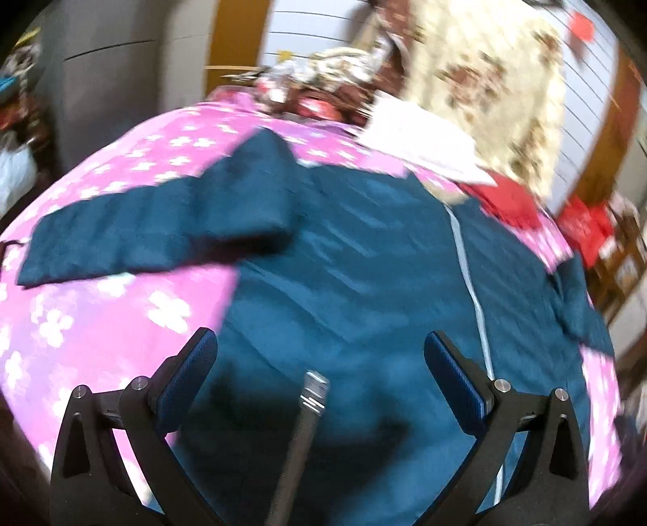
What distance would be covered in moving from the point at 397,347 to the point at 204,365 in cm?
16.1

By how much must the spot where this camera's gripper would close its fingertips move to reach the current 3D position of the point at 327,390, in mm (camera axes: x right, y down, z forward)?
(5, 58, 38)

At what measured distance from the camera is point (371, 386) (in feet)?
0.57

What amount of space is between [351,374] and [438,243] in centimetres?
25.1

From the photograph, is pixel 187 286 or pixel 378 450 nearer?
pixel 378 450

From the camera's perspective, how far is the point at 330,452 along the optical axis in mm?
136

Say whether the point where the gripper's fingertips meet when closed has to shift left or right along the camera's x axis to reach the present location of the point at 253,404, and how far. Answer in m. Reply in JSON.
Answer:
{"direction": "left", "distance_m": 0.046}

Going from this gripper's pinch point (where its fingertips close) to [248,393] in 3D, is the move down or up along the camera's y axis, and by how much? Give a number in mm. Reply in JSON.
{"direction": "down", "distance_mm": 55}

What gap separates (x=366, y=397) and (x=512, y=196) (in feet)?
2.59

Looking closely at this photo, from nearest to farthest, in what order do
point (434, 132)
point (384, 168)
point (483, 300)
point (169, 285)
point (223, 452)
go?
1. point (223, 452)
2. point (169, 285)
3. point (483, 300)
4. point (384, 168)
5. point (434, 132)

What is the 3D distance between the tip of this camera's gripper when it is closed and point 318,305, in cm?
8.6

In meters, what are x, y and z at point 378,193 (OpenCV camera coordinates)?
(0.095, -0.116, 0.387)

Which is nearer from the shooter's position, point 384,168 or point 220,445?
point 220,445

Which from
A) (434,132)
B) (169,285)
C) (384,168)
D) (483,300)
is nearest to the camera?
(169,285)

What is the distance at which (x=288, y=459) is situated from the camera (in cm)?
12.8

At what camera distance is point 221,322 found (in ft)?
0.60

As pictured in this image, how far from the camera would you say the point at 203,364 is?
91mm

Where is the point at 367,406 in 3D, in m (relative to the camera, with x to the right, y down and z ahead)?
(0.035, 0.105, 0.162)

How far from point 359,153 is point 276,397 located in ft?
1.94

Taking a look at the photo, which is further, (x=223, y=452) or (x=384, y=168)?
(x=384, y=168)

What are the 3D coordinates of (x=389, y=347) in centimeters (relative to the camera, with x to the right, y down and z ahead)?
(5.9, 7.1, 19.9)

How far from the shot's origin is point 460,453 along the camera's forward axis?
133 mm

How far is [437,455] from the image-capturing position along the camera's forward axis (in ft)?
0.43

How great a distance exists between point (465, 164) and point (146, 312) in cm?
82.9

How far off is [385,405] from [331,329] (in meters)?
0.08

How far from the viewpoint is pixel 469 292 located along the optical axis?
0.932 ft

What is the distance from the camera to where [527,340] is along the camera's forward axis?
23.4cm
